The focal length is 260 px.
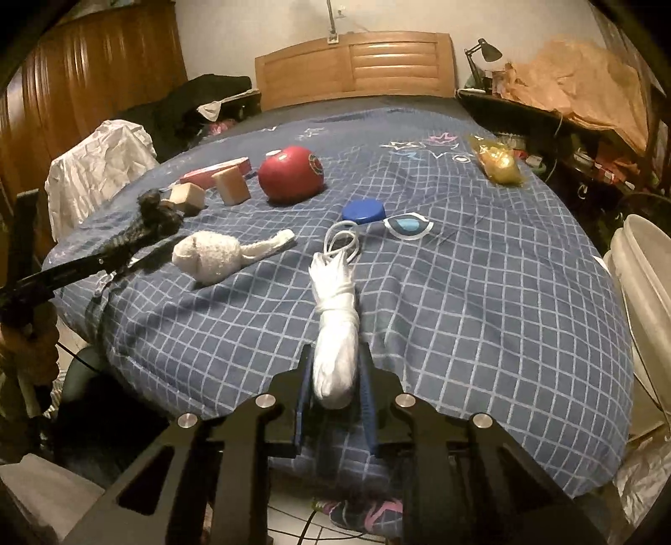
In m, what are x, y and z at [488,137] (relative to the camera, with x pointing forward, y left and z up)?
(0.488, -0.385, 0.372)

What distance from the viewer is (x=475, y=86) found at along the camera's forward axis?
3.729 ft

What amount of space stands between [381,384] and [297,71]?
84.12 inches

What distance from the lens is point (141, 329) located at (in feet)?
0.53

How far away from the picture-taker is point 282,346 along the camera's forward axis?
0.14 meters

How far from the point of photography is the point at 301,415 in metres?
0.07

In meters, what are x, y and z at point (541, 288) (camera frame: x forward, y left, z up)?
(0.129, -0.134, -0.002)

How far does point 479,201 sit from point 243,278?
0.23m

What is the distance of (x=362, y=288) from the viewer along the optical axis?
0.493 feet

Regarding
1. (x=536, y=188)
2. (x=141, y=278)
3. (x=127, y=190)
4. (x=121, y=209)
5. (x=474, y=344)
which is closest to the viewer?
(x=474, y=344)

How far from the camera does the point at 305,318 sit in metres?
0.14

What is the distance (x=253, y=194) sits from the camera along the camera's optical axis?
0.34 meters

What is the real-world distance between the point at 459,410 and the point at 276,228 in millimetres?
221

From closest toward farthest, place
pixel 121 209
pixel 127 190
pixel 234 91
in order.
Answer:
pixel 121 209 → pixel 127 190 → pixel 234 91

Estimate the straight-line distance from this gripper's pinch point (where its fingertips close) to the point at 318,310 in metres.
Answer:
0.03

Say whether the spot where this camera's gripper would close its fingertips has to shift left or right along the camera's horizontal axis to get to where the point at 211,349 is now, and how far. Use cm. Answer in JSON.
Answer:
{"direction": "left", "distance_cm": 7.8}

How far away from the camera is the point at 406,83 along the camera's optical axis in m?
1.29

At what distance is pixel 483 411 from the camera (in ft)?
0.31

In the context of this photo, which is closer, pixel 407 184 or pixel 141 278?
pixel 141 278

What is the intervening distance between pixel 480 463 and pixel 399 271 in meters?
0.12

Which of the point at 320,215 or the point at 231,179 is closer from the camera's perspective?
the point at 320,215

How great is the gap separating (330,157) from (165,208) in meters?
0.28

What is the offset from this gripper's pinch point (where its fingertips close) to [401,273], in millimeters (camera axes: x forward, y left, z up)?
(26, -39, 44)

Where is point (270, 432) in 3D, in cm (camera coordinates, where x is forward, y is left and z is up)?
(6.7, 2.0, -4.4)

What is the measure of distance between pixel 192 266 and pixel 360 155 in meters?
0.33

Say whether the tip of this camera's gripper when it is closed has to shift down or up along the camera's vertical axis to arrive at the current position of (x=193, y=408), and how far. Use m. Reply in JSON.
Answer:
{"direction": "down", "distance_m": 0.039}

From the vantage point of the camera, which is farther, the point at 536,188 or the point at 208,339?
the point at 536,188
